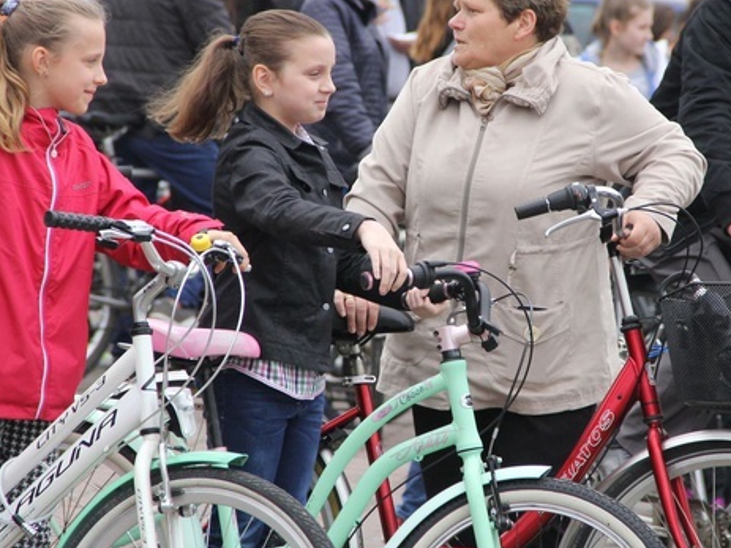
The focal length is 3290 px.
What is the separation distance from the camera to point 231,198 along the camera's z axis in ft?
28.9

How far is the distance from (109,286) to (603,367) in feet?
25.6

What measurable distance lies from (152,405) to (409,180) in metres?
1.69

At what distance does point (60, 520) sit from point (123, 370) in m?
0.95

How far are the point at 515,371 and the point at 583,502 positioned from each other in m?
1.30

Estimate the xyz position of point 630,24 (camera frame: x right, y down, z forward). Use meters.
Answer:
(1.44, -1.36, 17.90)

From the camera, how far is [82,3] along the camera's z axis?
29.6 feet

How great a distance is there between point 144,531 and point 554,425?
6.32 ft

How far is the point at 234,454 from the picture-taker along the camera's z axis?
26.2ft

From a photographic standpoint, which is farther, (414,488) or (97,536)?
(414,488)

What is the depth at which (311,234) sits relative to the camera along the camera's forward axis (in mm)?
8099

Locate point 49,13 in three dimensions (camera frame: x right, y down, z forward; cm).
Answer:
(-85, -70, 884)

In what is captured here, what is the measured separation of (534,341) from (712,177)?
6.25ft

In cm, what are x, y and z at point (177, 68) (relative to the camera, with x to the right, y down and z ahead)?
(-92, -101, 1622)

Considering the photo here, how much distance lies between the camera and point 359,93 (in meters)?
15.9

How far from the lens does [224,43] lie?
923 cm

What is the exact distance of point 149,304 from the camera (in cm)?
786

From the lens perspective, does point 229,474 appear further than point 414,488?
No

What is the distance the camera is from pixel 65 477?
318 inches

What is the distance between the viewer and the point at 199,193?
629 inches
